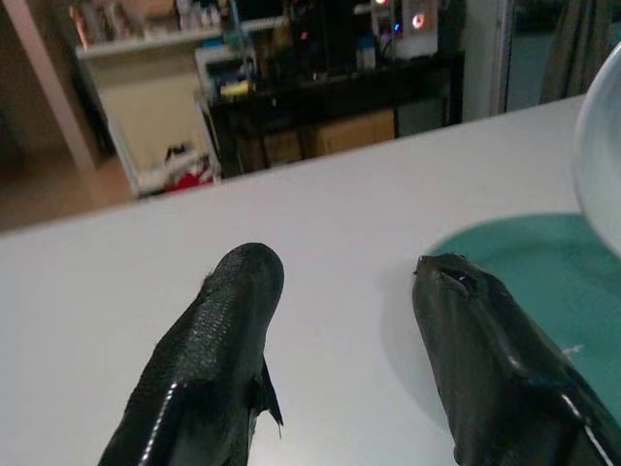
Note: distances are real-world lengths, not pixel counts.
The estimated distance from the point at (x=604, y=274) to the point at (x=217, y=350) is 302 millimeters.
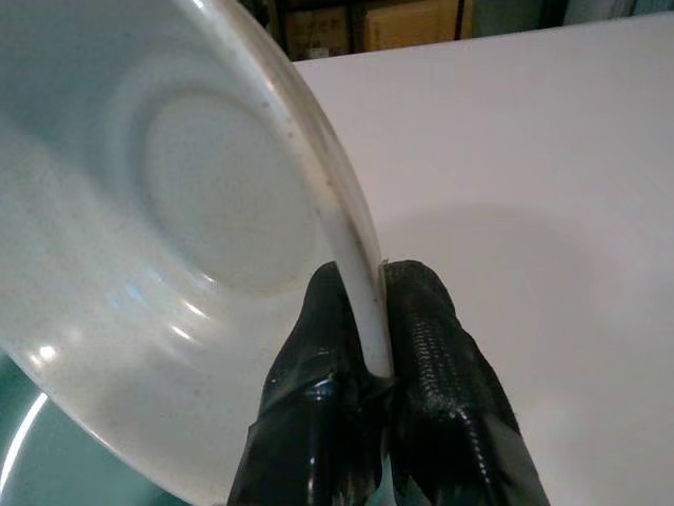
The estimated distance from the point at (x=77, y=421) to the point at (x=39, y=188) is 88 millimeters.
